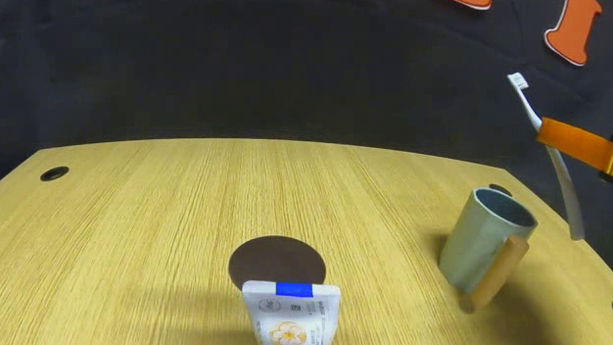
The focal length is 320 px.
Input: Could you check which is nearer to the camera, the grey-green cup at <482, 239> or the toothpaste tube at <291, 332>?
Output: toothpaste tube
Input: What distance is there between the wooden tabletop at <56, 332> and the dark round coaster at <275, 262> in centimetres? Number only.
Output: 21.2
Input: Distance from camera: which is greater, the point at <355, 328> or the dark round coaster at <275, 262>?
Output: dark round coaster at <275, 262>
